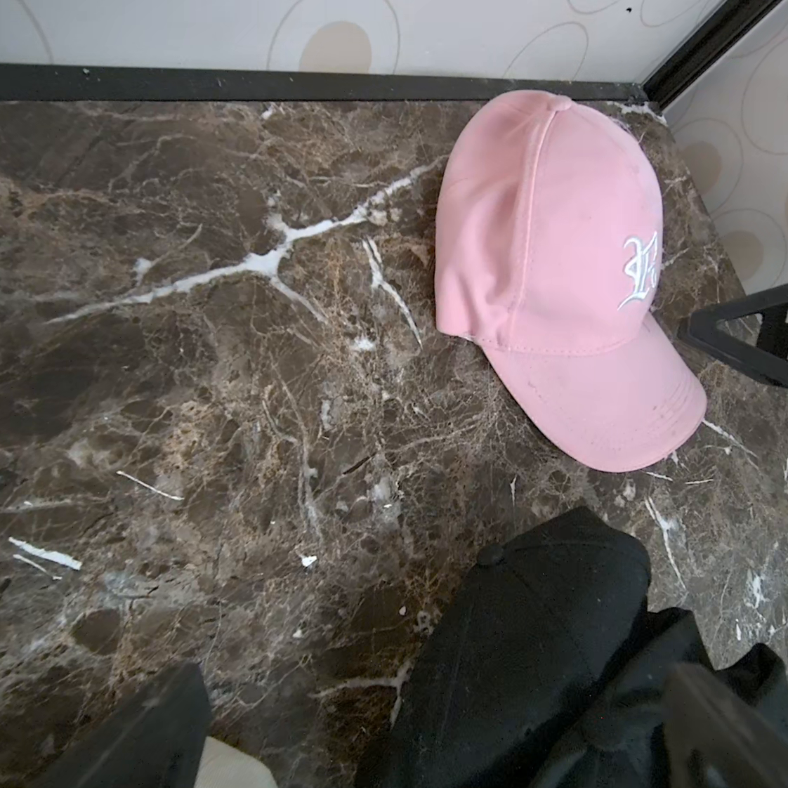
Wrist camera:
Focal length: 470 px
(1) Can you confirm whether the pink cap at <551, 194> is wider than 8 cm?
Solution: Yes
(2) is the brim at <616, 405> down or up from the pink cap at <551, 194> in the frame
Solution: Down
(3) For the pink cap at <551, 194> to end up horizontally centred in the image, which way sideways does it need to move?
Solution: Left
